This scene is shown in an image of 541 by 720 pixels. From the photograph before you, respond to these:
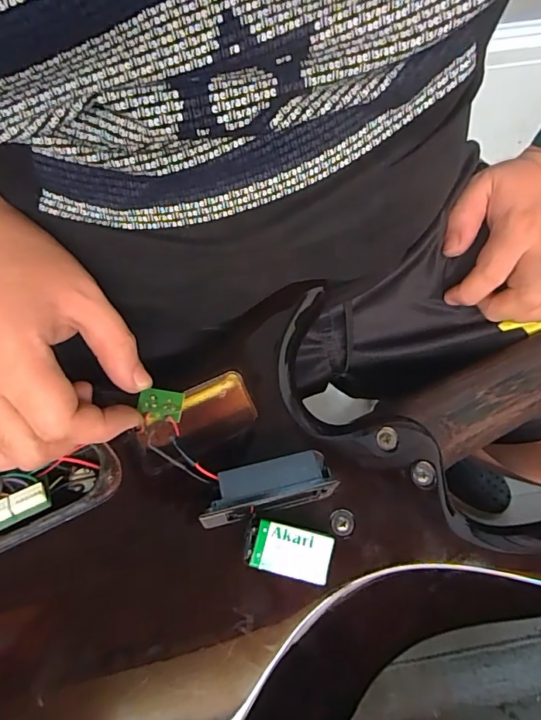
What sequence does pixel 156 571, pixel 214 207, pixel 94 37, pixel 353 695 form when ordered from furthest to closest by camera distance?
pixel 156 571 > pixel 353 695 > pixel 214 207 > pixel 94 37

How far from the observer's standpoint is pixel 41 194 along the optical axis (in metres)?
0.25

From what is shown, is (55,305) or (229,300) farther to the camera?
(229,300)

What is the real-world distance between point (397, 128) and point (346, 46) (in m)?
0.06

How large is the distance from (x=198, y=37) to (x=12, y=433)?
208mm

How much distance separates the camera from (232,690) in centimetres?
25.7

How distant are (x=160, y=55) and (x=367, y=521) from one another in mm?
271

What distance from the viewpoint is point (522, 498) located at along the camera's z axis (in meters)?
0.92

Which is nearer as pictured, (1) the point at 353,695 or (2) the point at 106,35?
(2) the point at 106,35

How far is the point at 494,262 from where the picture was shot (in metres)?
0.34

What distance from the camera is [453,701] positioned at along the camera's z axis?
0.75 m

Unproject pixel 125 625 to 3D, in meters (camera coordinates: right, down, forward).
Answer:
(-0.136, 0.249, 0.437)

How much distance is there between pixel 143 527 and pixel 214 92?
1.424ft

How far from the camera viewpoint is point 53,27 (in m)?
0.18

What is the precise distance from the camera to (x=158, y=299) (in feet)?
0.97

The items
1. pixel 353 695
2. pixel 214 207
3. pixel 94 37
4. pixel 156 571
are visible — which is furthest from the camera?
pixel 156 571

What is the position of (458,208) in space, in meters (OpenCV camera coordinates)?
(0.148, -0.120, 0.368)

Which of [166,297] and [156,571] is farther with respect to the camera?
[156,571]

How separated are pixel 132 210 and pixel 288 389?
144mm

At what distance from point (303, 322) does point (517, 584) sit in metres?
0.21

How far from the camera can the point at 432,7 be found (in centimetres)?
20.0

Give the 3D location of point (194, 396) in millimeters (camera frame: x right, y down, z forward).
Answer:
(-51, 25, 315)

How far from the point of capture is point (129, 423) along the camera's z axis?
10.58 inches
